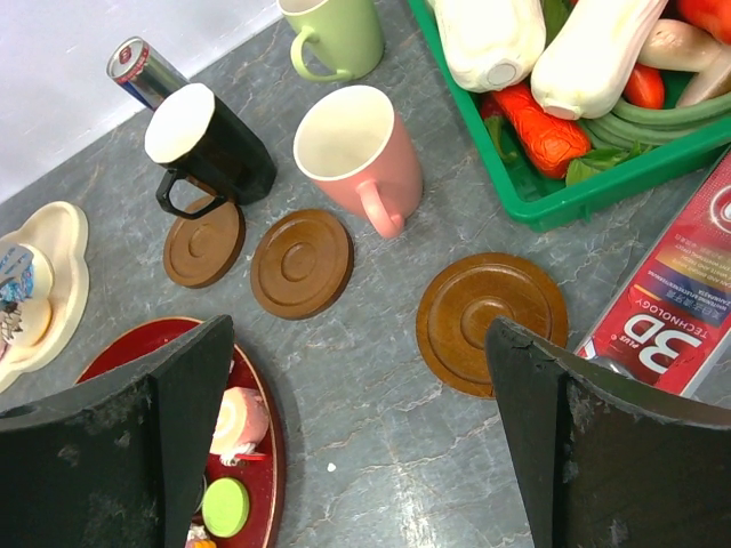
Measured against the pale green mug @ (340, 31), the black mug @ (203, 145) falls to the left in the image.
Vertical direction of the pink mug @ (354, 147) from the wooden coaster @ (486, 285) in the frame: up
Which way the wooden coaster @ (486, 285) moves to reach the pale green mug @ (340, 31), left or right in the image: left.
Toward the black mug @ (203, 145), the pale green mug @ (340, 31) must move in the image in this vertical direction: down.
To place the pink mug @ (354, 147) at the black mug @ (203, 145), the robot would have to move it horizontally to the left in the image.
